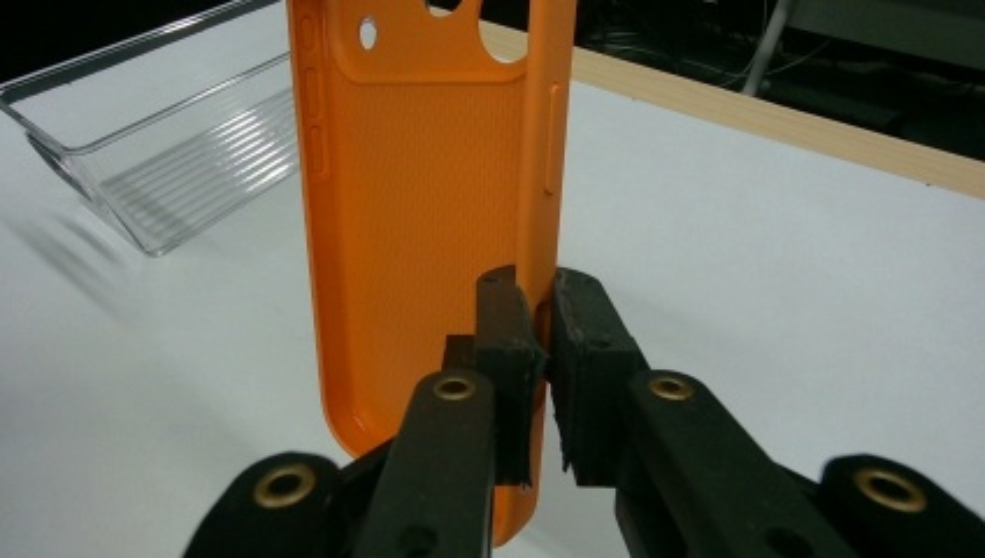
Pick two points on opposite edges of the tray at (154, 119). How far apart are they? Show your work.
Physical size ≈ 12.9 cm
Edges: (134, 37), (204, 229)
Size in pixels = √((204 - 134)² + (229 - 37)²) = 204 px
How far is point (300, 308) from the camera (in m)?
0.263
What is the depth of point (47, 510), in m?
0.197
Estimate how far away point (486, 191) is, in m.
0.100
